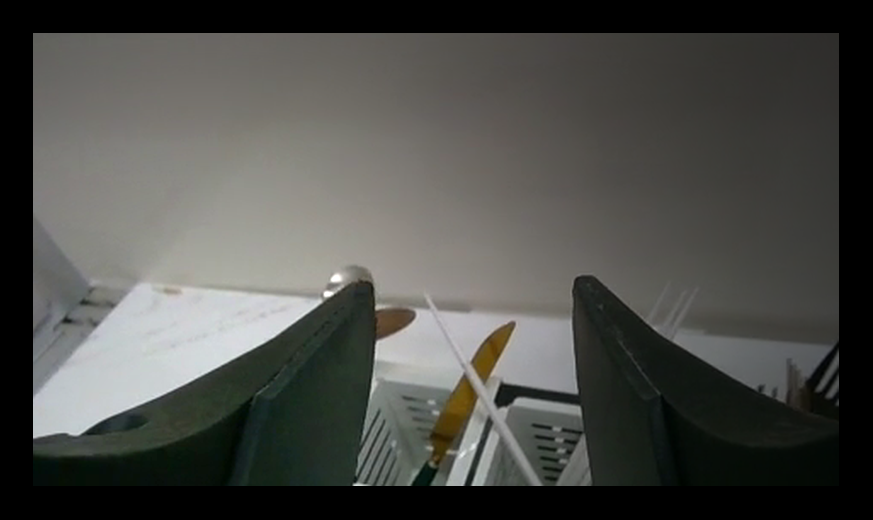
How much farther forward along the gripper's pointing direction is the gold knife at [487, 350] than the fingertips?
122 millimeters

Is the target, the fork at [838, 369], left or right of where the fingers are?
right

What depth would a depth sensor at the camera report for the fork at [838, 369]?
356 millimeters

